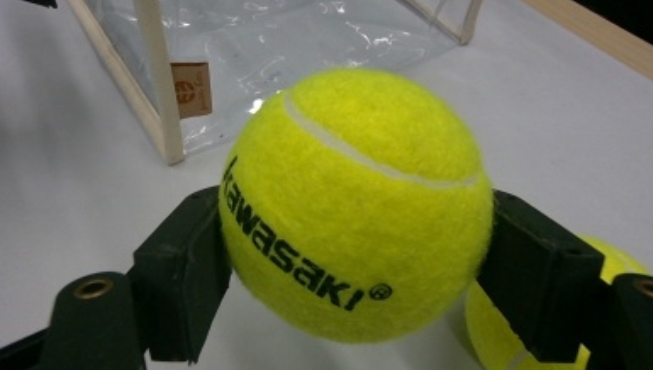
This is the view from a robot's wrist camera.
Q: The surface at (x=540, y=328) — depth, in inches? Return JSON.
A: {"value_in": 2.8}
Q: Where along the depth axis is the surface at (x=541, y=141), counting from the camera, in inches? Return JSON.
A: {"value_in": 9.6}
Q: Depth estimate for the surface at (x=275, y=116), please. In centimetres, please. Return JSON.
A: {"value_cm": 7.0}
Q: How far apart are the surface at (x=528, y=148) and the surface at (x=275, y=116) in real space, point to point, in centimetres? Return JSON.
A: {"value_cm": 22.0}
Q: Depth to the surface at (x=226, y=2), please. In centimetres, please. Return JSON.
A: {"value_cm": 30.6}
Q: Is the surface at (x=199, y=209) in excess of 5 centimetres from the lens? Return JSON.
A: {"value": true}
